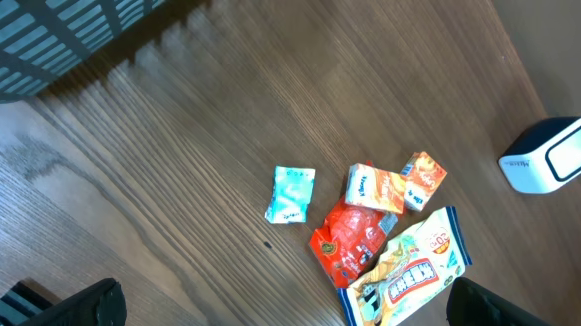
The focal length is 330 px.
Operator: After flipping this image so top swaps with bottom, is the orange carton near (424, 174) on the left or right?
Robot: right
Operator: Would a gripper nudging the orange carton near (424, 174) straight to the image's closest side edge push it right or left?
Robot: right
